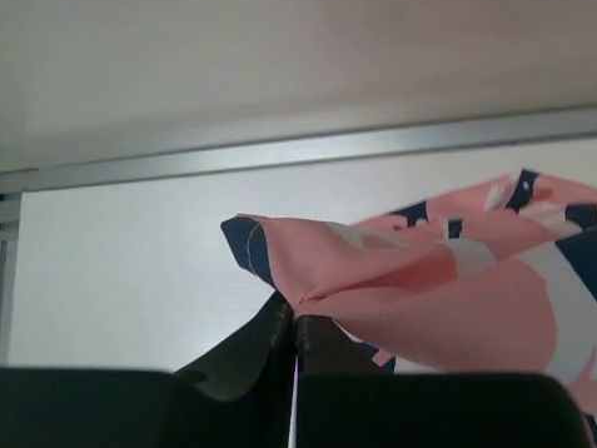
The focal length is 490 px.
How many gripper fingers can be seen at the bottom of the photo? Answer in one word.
Two
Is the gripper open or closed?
The gripper is closed, pinching part of the cloth.
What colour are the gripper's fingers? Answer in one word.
Black
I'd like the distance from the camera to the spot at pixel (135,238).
43.6cm.
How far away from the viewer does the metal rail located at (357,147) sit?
40.7cm.
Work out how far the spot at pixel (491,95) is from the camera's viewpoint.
34.7cm.
